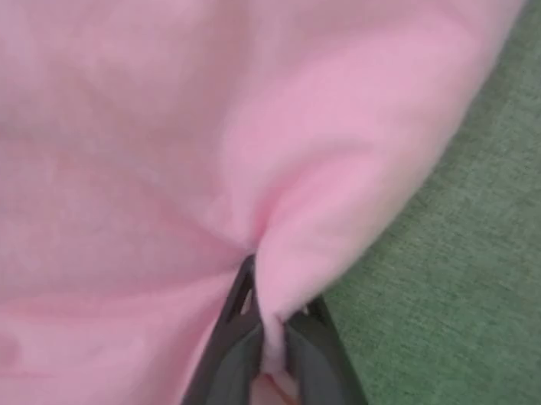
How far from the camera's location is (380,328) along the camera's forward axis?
97 millimetres

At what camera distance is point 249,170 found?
0.098 meters

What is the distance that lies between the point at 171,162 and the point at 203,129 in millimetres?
12

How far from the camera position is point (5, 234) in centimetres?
10.5

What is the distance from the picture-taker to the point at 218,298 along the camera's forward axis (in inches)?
3.88

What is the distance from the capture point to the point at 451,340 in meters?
0.096

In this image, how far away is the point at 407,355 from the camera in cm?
9.7

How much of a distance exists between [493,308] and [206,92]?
0.092 metres

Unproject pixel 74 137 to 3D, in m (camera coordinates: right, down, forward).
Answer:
(-0.053, -0.018, 0.103)

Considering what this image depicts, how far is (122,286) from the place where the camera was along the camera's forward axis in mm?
104

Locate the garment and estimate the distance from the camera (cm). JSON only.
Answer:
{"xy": [53, 133], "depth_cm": 10.3}

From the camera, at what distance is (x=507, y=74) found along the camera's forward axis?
96mm

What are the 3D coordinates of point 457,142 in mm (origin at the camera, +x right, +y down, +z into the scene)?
(48, -15, 96)
